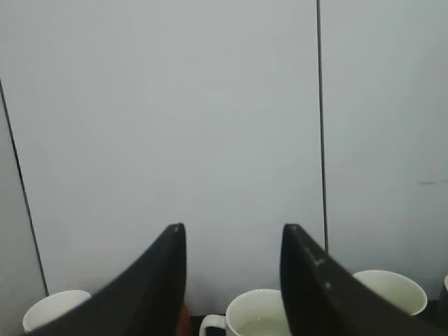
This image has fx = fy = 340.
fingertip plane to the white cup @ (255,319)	20 cm
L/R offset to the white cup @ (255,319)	3 cm to the right
